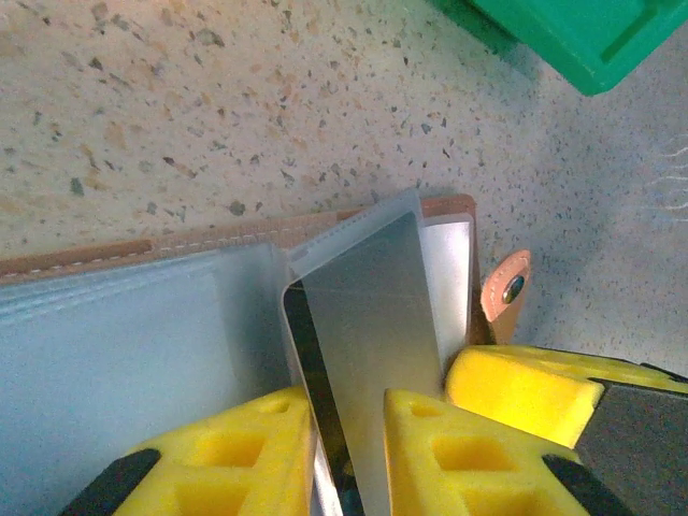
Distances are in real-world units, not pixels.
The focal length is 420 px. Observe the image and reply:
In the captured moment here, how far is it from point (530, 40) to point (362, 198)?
7.0 centimetres

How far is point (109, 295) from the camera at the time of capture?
0.255 ft

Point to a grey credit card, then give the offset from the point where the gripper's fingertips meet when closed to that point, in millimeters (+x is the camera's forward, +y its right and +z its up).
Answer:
(366, 323), offset (10, 4, 18)

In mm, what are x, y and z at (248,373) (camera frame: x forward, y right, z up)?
(96, -22, -27)

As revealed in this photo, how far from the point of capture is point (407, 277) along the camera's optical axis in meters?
0.114

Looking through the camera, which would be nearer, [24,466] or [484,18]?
[24,466]

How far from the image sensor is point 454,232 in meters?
0.125

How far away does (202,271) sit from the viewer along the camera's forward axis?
0.089 meters

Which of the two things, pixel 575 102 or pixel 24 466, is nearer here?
pixel 24 466

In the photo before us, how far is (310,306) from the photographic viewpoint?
0.298 ft

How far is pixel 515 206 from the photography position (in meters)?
0.169

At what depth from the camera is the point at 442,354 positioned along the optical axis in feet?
0.415

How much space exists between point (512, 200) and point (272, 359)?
11.8 centimetres

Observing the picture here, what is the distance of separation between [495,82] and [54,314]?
0.520 ft

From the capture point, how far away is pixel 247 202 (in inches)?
3.75

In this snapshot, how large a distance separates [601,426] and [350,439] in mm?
62

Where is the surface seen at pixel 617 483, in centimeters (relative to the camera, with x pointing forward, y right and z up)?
(10.0, 6.6, -5.5)
